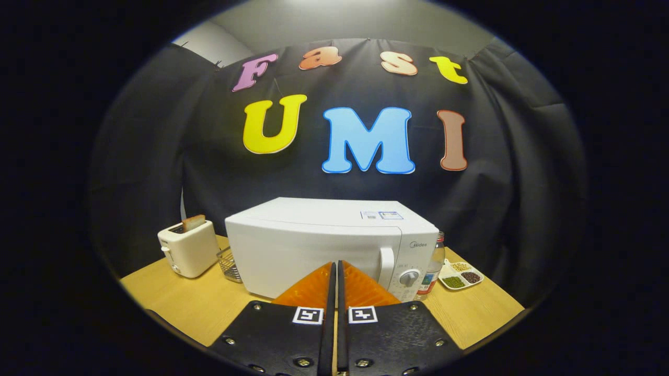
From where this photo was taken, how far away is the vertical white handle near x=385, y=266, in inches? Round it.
9in
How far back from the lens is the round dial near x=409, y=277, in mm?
255mm
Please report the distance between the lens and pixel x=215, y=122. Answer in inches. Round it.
25in
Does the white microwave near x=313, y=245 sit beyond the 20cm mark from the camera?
yes
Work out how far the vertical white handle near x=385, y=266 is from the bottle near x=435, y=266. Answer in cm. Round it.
15cm
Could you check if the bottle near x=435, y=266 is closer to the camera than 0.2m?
no
